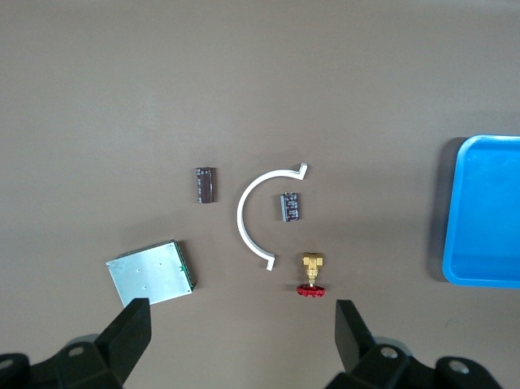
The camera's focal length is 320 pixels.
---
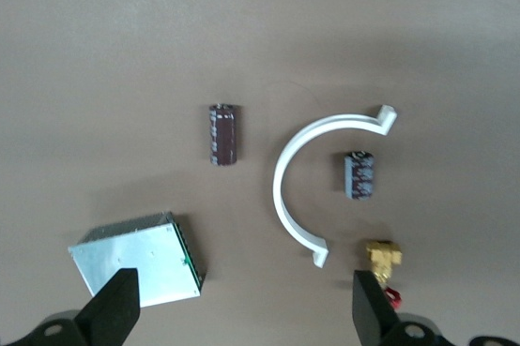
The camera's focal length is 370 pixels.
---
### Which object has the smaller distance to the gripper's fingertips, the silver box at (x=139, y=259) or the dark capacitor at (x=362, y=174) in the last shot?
The dark capacitor.

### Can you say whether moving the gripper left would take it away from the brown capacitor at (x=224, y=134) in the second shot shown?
No.

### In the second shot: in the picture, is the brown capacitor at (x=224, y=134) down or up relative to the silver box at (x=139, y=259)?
Up.

